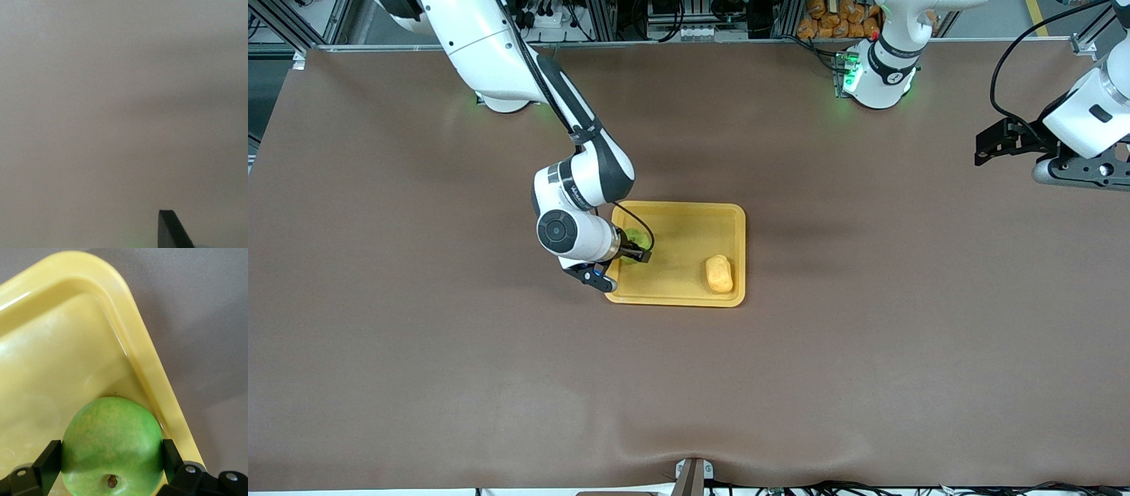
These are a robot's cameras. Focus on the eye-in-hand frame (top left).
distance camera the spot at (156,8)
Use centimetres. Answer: 53.7
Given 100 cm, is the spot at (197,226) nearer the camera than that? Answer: Yes
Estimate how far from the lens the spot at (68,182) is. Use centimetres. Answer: 62.0
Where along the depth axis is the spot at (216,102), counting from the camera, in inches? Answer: 23.5
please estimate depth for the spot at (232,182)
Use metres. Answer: 0.648
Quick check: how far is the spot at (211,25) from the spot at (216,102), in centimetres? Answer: 14.3
